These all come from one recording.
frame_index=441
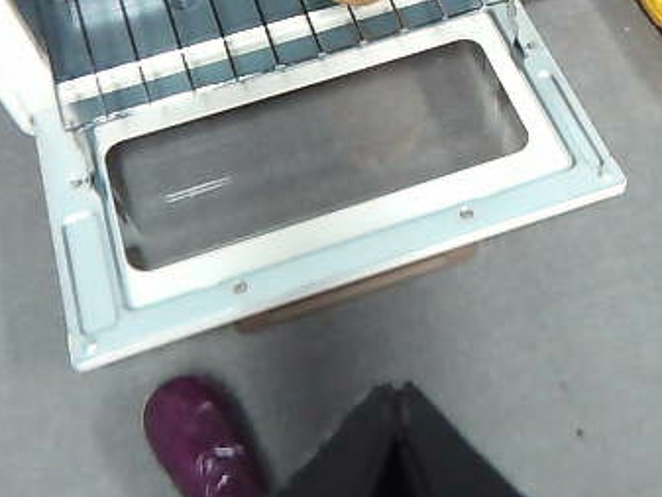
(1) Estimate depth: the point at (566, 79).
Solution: About 541 mm
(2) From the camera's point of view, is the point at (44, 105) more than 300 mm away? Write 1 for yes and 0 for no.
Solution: 1
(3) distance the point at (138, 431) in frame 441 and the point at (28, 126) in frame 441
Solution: About 187 mm
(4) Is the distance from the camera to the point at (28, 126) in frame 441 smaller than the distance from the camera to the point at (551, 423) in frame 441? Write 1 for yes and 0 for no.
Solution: 0
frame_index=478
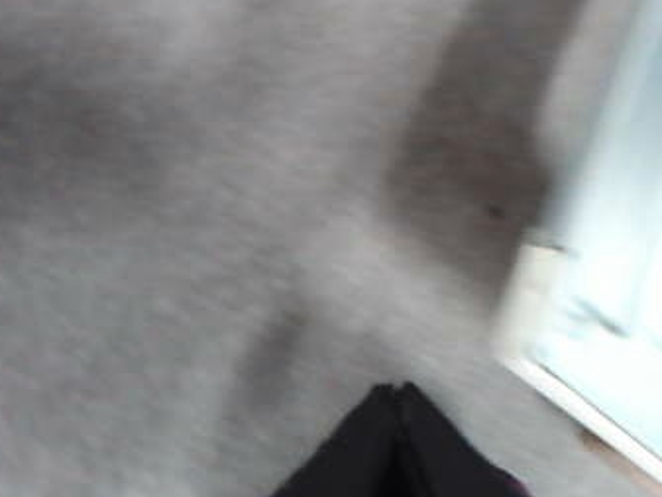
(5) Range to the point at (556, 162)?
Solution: About 217 mm
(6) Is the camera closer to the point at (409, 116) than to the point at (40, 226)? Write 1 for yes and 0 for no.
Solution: 0
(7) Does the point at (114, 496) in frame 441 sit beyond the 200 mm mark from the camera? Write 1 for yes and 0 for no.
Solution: 1
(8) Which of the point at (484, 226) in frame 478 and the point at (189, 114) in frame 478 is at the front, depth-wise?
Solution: The point at (189, 114) in frame 478
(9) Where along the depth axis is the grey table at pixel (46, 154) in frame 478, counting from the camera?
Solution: About 140 mm
